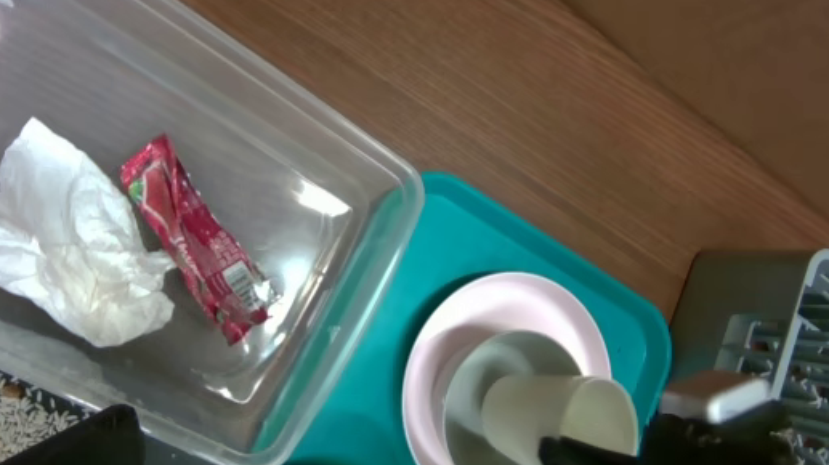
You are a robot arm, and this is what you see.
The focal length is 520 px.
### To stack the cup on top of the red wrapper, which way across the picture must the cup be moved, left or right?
left

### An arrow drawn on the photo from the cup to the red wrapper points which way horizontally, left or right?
left

